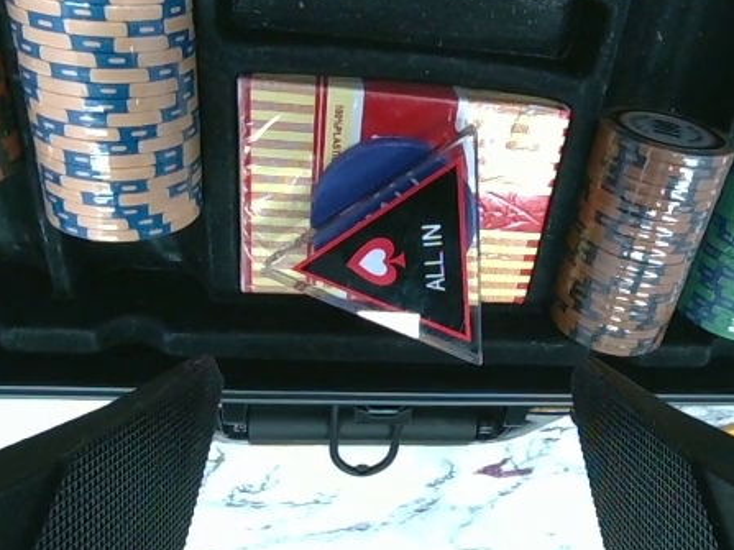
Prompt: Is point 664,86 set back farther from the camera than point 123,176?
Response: Yes

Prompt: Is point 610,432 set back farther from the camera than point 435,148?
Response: No

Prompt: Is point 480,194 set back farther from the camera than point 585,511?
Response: No

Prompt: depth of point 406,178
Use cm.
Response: 17.5

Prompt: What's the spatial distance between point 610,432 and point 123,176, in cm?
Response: 12.5

